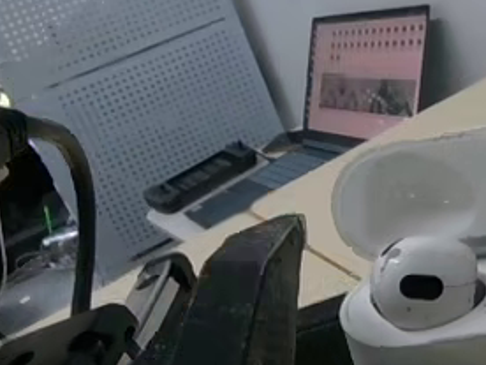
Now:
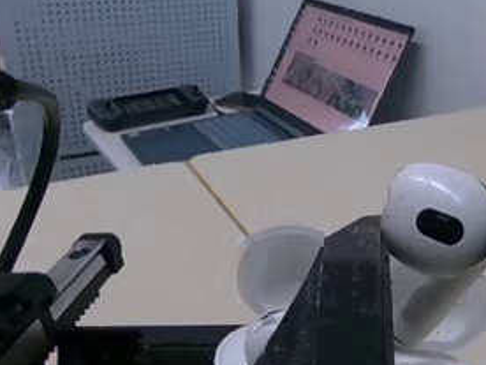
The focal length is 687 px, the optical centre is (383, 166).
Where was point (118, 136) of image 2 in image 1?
[182, 214]
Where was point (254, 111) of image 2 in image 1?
[302, 146]
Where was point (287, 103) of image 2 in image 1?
[331, 126]
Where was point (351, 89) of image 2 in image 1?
[387, 88]
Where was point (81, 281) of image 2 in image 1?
moved
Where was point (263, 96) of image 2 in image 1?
[306, 128]
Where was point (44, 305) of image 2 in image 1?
moved
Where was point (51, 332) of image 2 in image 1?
moved
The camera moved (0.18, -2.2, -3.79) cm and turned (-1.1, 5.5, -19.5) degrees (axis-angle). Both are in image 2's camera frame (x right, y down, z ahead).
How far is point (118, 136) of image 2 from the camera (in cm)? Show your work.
Same point in image 1: (182, 214)
Lens distortion: small
Corrected for the turn = (182, 214) rotated by (1.1, -5.5, 19.5) degrees = (107, 119)
Parallax in y = 119 − 136 = -17 px
Pixels from centre = 119 − 166 = -47 px
Depth = (focal length × move down − pixels from centre × move ahead) / parallax = (687 × (-2.2) − (-47) × (-3.79)) / (-17) = (-1511.4 − 178.13) / (-17) = -1689.53 / (-17) = 99.4 cm
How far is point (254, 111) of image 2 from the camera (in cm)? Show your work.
Same point in image 1: (302, 146)
Lens distortion: small
Corrected for the turn = (302, 146) rotated by (1.1, -5.5, 19.5) degrees = (249, 95)
Parallax in y = 95 − 111 = -16 px
Pixels from centre = 95 − 166 = -71 px
Depth = (focal length × move down − pixels from centre × move ahead) / parallax = (687 × (-2.2) − (-71) × (-3.79)) / (-16) = (-1511.4 − 269.09) / (-16) = -1780.49 / (-16) = 111.3 cm
